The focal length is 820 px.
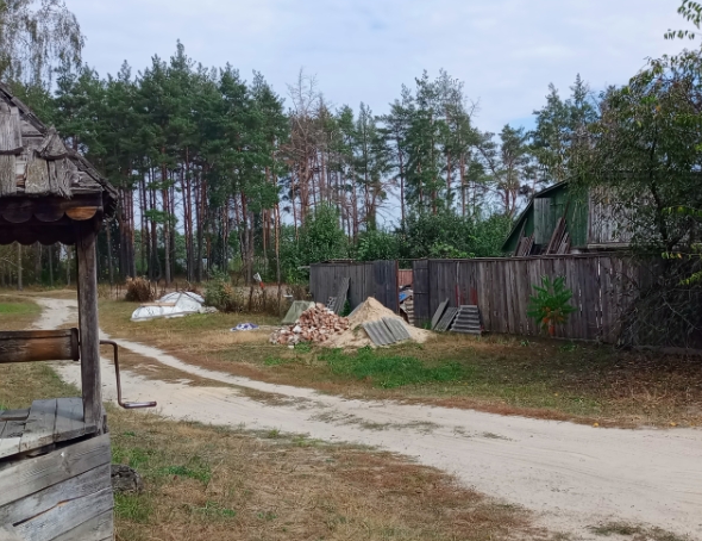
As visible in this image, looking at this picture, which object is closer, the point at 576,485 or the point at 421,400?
the point at 576,485

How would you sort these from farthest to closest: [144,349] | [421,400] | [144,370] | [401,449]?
1. [144,349]
2. [144,370]
3. [421,400]
4. [401,449]

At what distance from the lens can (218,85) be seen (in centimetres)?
4877

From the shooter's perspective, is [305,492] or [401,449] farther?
[401,449]

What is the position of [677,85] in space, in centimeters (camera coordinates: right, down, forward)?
(511, -288, 1284)

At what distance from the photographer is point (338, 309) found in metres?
26.2

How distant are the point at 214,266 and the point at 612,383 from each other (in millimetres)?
43041

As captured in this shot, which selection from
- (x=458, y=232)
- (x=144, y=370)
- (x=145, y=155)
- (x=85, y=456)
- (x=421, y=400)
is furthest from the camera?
(x=145, y=155)

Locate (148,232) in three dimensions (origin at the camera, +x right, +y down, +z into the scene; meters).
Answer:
(-12.91, -2.31, 53.22)

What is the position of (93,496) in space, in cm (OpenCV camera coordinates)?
(-167, 147, 531)

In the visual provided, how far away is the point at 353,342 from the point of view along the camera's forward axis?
18.8m

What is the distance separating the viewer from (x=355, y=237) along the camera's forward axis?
145 ft

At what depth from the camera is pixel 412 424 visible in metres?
10.5

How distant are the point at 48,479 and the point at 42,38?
25.6 metres

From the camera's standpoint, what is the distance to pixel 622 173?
44.8 feet

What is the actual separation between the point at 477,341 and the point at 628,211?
583 cm

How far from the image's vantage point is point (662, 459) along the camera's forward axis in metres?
8.11

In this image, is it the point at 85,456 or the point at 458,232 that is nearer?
the point at 85,456

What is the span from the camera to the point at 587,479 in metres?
7.49

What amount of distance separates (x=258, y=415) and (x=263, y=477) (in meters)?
3.93

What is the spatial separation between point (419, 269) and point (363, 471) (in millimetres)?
15056

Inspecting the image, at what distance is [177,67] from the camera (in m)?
51.3

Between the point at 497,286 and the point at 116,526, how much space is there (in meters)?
15.3
